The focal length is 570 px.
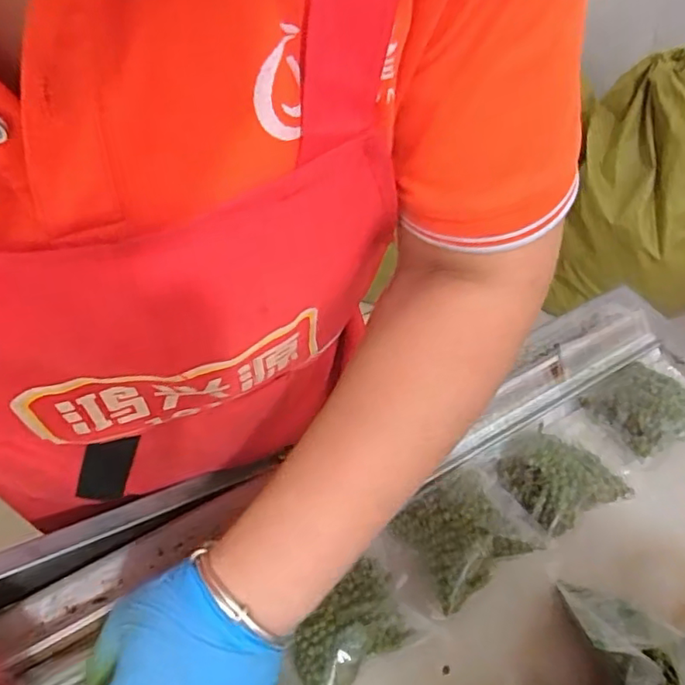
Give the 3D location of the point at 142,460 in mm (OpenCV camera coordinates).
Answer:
(-143, 84, 409)

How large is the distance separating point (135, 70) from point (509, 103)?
0.139 m

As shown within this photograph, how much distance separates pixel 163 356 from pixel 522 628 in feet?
0.985

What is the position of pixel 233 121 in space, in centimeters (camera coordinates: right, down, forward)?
(-3.5, -7.0, 17.9)

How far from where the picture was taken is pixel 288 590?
10.48 inches

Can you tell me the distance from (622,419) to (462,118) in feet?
1.077

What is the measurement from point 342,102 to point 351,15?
0.083 ft

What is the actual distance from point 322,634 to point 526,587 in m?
0.146

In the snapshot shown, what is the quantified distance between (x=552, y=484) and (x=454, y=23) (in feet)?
1.050

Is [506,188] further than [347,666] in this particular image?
No

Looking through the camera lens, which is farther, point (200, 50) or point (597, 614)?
point (597, 614)

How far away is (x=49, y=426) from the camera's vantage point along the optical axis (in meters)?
0.273

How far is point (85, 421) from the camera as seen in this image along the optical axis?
279mm

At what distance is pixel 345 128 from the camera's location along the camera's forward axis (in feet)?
0.627

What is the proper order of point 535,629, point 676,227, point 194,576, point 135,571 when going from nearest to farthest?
1. point 194,576
2. point 535,629
3. point 135,571
4. point 676,227

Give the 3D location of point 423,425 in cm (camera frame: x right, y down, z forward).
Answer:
(3.8, 3.8, 26.9)

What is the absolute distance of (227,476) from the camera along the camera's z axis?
0.475 metres

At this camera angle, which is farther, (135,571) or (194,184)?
(135,571)

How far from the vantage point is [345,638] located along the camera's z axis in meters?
0.348

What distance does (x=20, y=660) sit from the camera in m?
0.350

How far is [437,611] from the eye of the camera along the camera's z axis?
36.4cm

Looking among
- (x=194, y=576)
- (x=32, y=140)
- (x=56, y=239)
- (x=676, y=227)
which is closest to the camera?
(x=32, y=140)

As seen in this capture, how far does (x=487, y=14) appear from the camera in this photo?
0.627 ft
